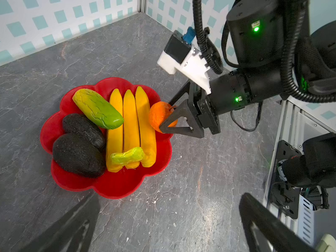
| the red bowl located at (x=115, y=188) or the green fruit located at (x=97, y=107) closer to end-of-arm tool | The red bowl |
